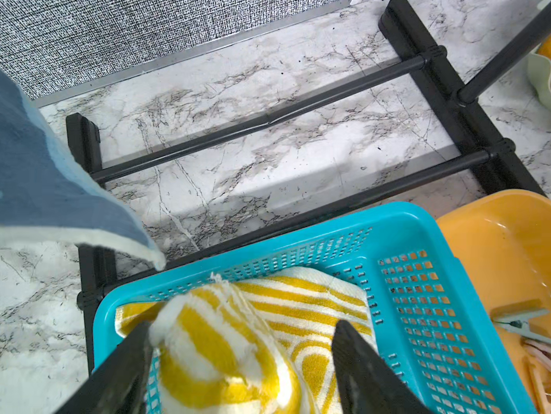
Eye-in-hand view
**If someone accidentally deleted half the image and the part of the orange tray seen at column 527, row 255 vanished, which half went, left or right?**
right

**A person stands in front of the camera, facing it. Which of their hands, left or right, is farther from the orange tray seen at column 527, row 255?**
right

